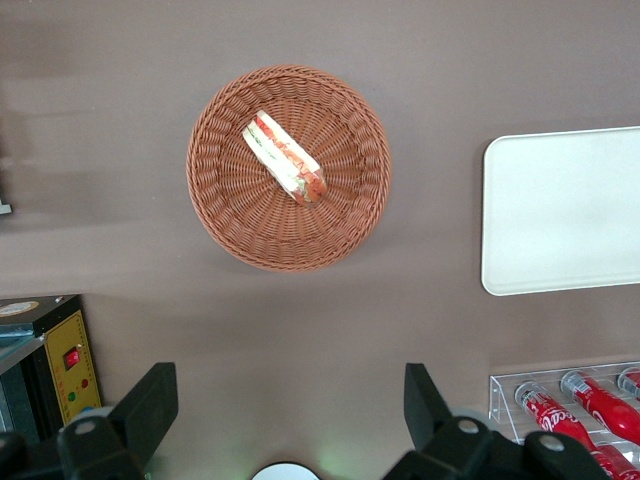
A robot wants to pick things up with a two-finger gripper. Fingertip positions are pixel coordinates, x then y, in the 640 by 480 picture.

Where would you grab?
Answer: [[269, 184], [327, 165]]

